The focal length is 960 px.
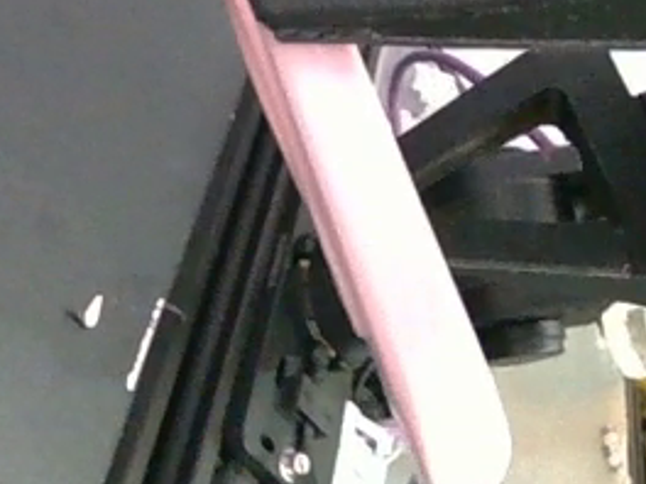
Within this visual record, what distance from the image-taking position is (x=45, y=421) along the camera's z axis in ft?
1.075

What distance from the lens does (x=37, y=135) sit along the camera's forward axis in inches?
13.89

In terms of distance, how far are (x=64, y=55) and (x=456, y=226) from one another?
0.754ft

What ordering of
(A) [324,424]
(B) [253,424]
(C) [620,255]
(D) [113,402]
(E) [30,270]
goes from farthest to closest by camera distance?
1. (A) [324,424]
2. (B) [253,424]
3. (D) [113,402]
4. (E) [30,270]
5. (C) [620,255]

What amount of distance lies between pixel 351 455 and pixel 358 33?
38.2 cm

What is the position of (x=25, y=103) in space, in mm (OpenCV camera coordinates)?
(-110, -51, 351)

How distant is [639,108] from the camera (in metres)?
0.208

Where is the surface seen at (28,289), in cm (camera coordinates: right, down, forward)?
(-10.2, 1.6, 33.3)

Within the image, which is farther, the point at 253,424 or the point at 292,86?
the point at 253,424

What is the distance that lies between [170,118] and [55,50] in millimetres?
69

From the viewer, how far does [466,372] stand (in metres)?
0.141

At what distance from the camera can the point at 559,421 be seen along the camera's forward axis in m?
0.765

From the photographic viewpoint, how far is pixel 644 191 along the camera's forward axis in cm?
20.0

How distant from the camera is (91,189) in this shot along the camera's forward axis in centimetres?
37.2

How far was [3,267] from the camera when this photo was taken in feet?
1.069

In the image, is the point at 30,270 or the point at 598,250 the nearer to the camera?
the point at 598,250

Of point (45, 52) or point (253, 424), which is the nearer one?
point (45, 52)

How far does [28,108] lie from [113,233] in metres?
0.060

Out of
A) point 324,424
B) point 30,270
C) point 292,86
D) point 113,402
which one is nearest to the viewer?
point 292,86

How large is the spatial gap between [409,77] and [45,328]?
359mm

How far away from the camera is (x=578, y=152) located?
0.692 feet

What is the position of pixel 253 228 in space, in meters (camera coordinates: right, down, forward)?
(-0.033, -0.007, 0.457)

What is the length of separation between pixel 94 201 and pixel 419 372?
0.257m
